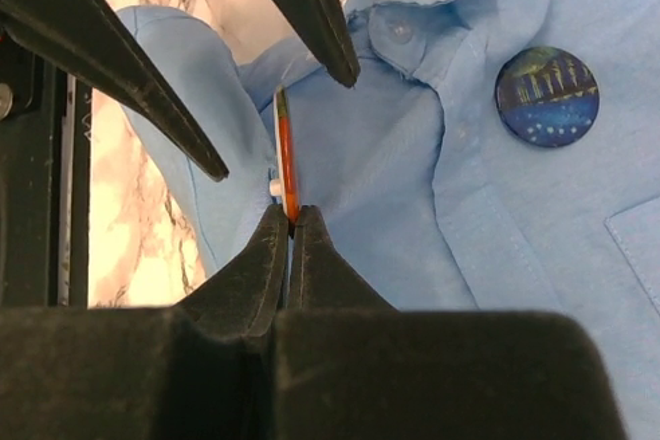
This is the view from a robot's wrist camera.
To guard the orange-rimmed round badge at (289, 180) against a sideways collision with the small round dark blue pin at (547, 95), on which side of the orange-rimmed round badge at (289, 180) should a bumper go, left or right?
right
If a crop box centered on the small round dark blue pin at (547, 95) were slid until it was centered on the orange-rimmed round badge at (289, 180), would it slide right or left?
left
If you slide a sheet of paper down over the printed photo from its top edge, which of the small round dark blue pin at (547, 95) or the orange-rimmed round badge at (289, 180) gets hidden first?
the small round dark blue pin
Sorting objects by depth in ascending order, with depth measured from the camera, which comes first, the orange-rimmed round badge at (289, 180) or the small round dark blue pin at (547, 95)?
the orange-rimmed round badge
